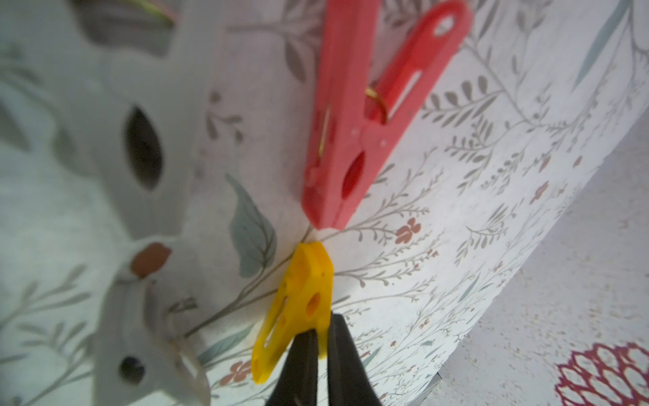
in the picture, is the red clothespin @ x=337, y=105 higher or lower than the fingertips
Higher.

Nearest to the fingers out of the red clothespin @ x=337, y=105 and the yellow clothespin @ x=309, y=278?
The yellow clothespin.

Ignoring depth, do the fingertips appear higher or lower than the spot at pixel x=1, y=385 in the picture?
Higher.

